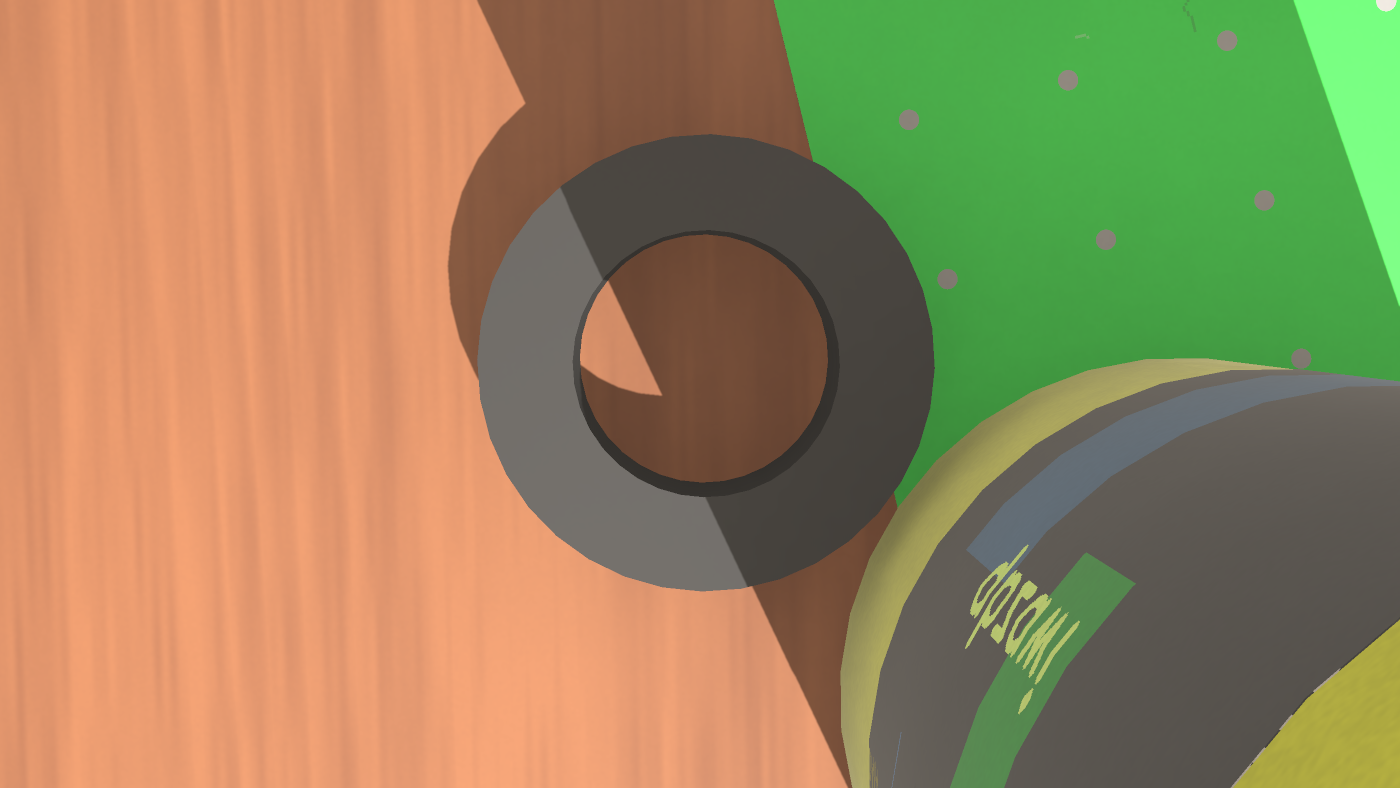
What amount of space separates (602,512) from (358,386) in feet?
0.132

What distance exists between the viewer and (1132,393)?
0.226 m

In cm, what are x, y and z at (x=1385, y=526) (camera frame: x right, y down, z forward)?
(4.2, 0.8, 12.5)

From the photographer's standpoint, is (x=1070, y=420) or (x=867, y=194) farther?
(x=867, y=194)

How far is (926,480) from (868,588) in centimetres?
1.6

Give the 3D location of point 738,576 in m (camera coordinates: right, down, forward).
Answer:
(0.005, 0.022, 0.246)

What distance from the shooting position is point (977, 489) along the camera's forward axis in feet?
0.746

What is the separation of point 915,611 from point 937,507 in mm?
26

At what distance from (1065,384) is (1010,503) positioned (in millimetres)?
54

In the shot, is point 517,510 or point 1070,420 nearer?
point 1070,420

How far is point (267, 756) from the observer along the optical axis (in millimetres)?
266

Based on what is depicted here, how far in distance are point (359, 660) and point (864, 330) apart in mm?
79

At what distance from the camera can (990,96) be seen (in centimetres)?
26.2

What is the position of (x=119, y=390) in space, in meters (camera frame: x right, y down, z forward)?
(-0.075, 0.000, 0.263)

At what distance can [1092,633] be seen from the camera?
5.95 inches

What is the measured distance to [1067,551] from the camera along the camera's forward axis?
17.4 cm

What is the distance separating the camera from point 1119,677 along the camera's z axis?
5.46 inches

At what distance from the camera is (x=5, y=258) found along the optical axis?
0.860ft

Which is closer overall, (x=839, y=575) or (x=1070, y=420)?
(x=1070, y=420)

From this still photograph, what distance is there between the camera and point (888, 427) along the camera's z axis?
0.245m
